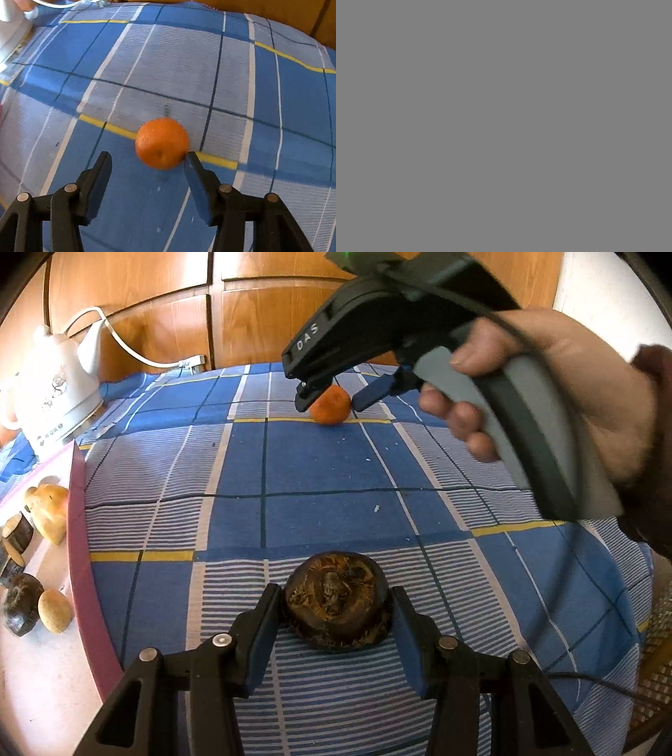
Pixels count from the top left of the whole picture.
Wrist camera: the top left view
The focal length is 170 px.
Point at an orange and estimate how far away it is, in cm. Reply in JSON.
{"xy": [162, 143], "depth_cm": 11.7}
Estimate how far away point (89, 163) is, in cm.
15.2
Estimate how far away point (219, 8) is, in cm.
23.6
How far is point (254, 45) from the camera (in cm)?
17.5
